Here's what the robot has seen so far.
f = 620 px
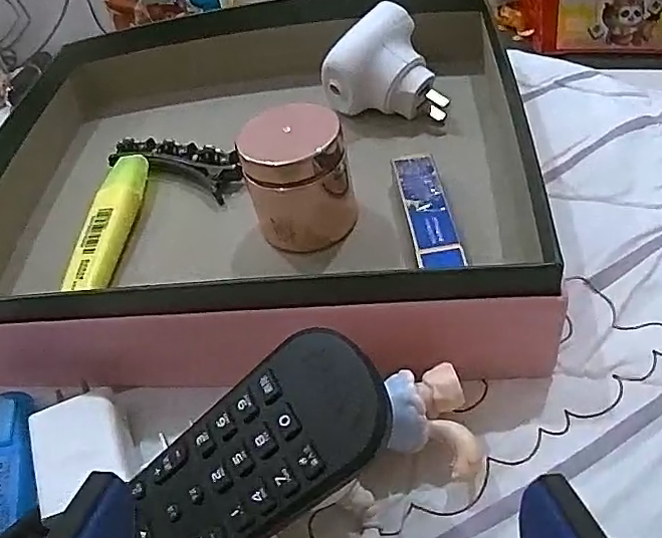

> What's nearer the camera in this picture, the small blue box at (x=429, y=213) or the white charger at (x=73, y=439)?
the white charger
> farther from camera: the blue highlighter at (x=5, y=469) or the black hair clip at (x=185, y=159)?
the black hair clip
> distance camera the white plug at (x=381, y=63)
approx. 32 centimetres
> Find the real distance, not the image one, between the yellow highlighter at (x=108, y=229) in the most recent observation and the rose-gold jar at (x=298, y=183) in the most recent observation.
approx. 11 centimetres
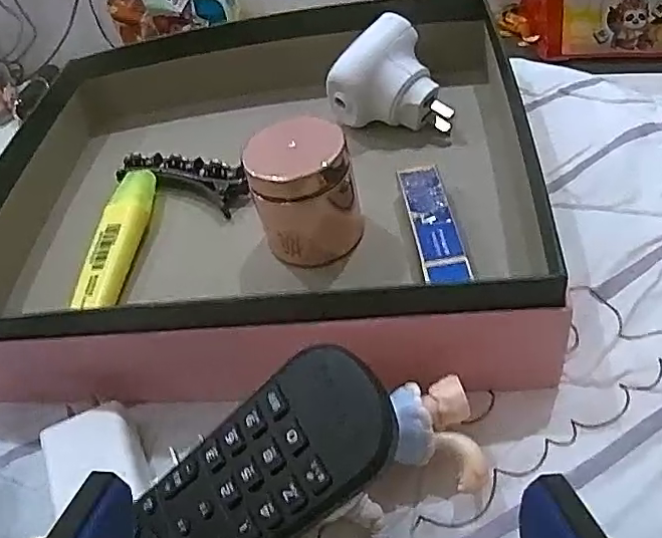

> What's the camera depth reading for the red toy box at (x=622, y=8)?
approx. 88 centimetres
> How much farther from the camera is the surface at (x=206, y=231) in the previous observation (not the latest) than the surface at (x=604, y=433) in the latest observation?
10 centimetres
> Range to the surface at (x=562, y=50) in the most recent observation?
approx. 95 centimetres
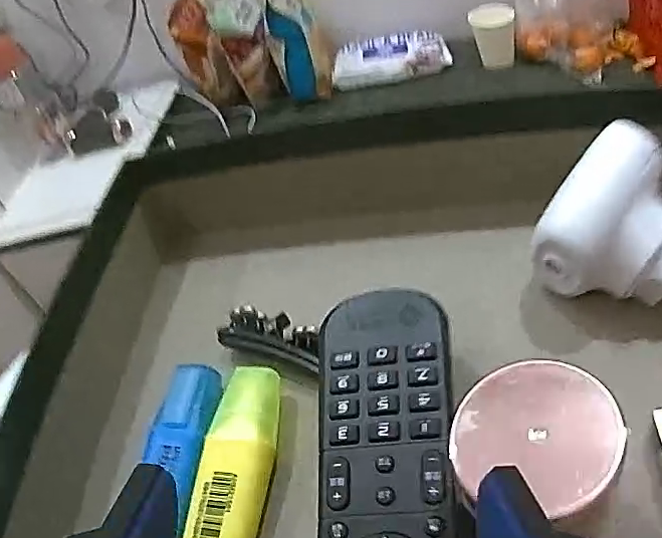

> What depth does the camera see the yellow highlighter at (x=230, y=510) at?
approx. 19 centimetres
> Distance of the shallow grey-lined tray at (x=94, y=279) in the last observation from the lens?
approx. 26 centimetres
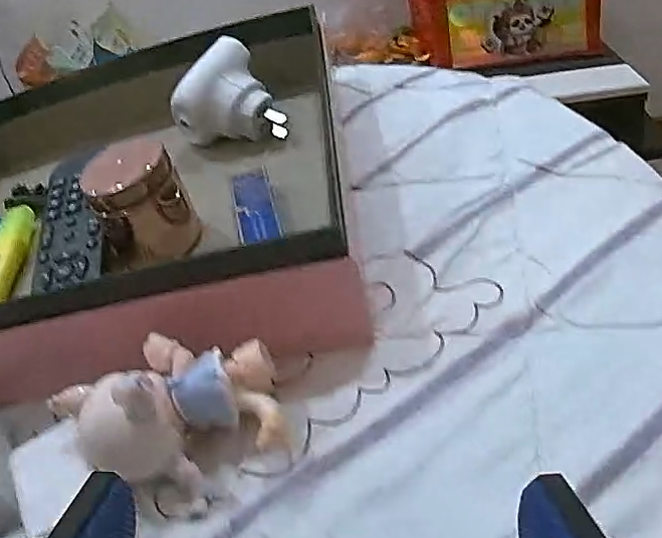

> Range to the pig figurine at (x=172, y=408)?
approx. 21 centimetres
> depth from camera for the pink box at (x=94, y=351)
approx. 24 centimetres
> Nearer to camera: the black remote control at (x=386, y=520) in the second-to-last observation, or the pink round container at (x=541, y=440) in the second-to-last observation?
the pink round container
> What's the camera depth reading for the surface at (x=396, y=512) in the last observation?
approx. 19 centimetres
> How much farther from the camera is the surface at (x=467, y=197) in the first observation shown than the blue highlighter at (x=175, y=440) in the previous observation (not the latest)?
7 centimetres
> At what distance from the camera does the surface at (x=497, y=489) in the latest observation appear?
approx. 19 centimetres
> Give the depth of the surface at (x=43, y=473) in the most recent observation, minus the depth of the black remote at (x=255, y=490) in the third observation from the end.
5 centimetres
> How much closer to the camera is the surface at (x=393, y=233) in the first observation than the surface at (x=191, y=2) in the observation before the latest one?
69 centimetres
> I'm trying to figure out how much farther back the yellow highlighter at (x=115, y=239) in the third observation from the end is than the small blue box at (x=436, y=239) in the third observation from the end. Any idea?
approx. 4 centimetres
